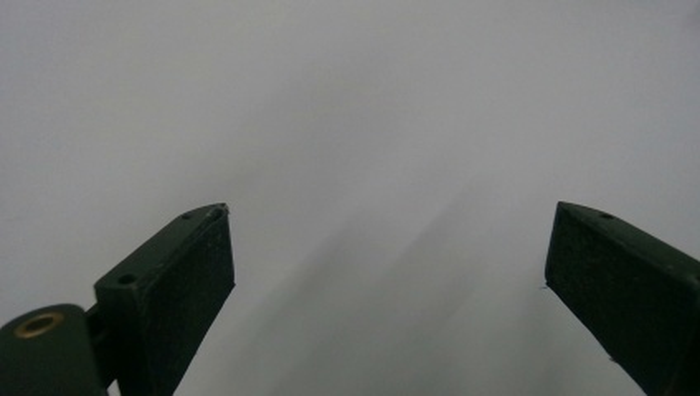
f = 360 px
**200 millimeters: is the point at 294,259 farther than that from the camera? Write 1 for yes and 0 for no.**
0

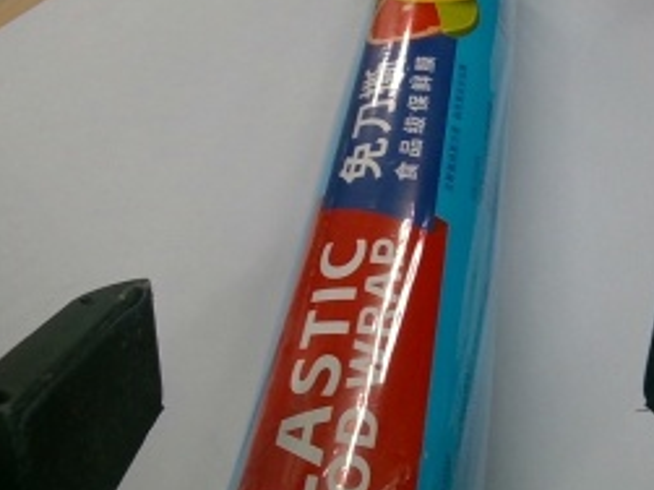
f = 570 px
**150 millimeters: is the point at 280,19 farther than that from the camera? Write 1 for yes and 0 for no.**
1

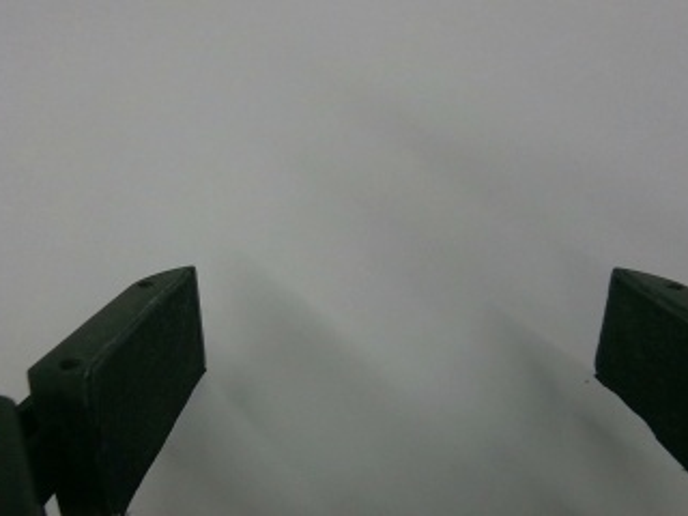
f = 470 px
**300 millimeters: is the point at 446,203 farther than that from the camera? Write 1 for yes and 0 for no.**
0

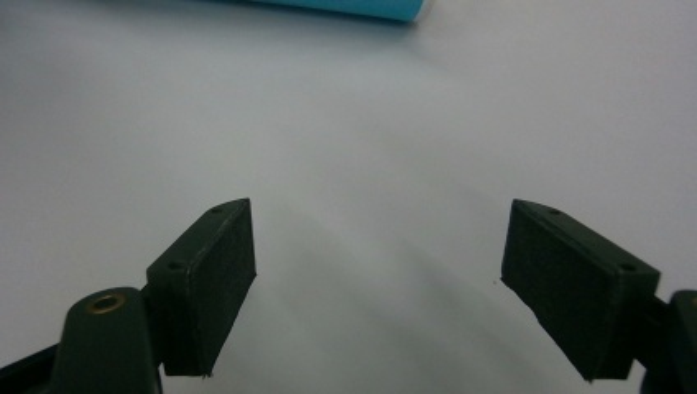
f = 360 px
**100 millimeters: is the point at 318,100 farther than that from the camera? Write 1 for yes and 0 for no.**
1

